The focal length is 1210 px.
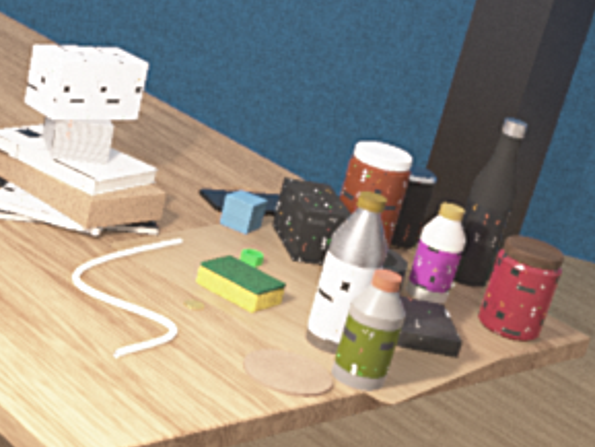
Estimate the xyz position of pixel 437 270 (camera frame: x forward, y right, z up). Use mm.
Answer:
(1568, 181, -61)

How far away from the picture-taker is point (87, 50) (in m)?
1.542

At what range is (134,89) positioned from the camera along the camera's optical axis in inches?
61.32

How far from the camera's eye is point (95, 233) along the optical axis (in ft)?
4.885

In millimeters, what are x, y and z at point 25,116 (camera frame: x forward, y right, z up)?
(1912, -423, 166)

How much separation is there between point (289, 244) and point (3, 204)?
37.6 cm

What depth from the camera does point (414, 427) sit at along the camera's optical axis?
9.147ft

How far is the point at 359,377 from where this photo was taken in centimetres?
128.0

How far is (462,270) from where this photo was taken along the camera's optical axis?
5.494ft

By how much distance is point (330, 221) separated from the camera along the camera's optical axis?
1.590m

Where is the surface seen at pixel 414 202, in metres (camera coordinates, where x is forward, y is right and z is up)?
(1.728, 0.167, 0.029)

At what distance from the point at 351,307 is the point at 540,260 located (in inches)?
12.75

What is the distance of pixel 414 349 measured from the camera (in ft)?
4.658

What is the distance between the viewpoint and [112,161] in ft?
5.116
